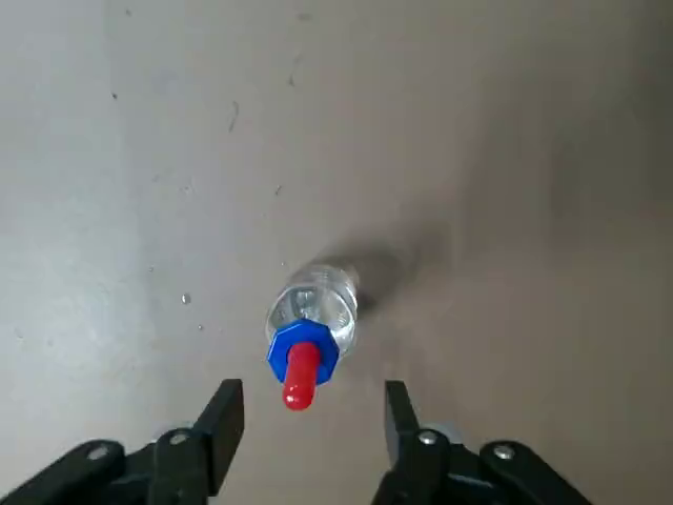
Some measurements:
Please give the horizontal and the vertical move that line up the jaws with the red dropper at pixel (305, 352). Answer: left by 0.007 m; up by 0.002 m
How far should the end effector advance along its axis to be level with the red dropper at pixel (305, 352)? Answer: 0.043 m
